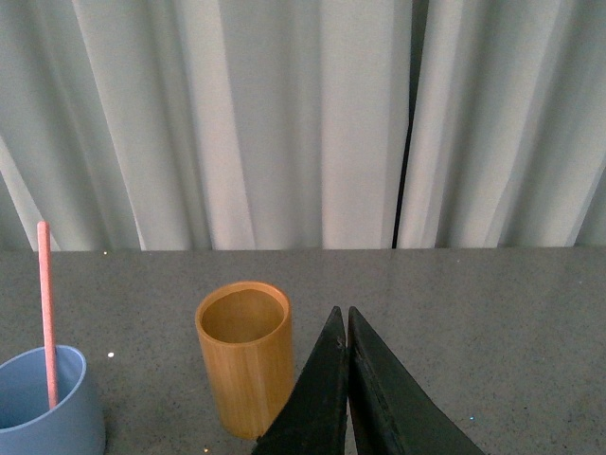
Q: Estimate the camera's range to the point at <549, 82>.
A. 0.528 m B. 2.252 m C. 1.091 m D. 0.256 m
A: A. 0.528 m
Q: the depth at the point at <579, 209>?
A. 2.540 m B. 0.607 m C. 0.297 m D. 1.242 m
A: B. 0.607 m
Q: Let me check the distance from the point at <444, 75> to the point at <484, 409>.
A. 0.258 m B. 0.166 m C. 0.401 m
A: C. 0.401 m
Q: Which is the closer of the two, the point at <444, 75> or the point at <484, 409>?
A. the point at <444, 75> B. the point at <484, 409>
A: B. the point at <484, 409>
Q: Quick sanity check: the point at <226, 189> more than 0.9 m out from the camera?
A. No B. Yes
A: A. No
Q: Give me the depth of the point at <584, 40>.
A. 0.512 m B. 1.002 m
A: A. 0.512 m
